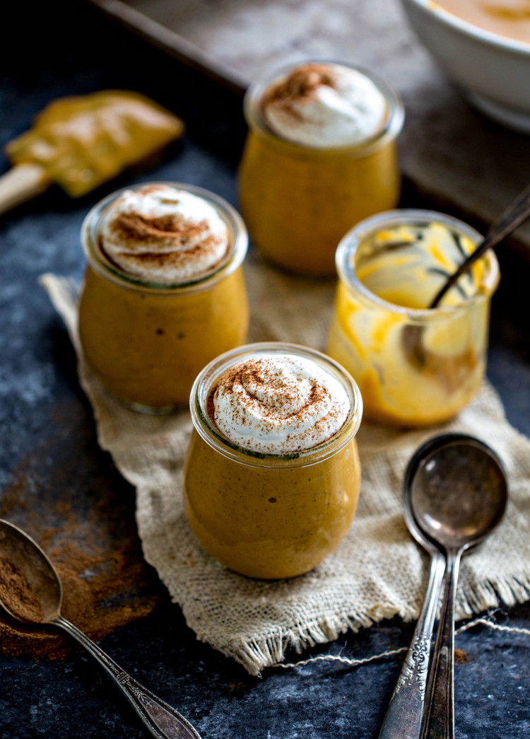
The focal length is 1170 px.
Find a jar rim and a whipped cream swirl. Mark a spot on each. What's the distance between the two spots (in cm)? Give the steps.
Jar rim: pixel (261, 457), depth ≈ 46.2 cm
Whipped cream swirl: pixel (280, 404), depth ≈ 46.9 cm
Offset in the image plane ≈ 2.2 cm
Depth offset = 46.9 − 46.2 = 0.7 cm
Total distance = √(offset in the image plane² + depth offset²) = √(2.2² + 0.7²) = 2.3 cm
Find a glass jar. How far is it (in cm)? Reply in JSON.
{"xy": [270, 486], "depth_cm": 47.1}
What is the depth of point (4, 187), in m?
0.66
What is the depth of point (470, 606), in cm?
51.5
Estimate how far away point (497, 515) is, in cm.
53.9
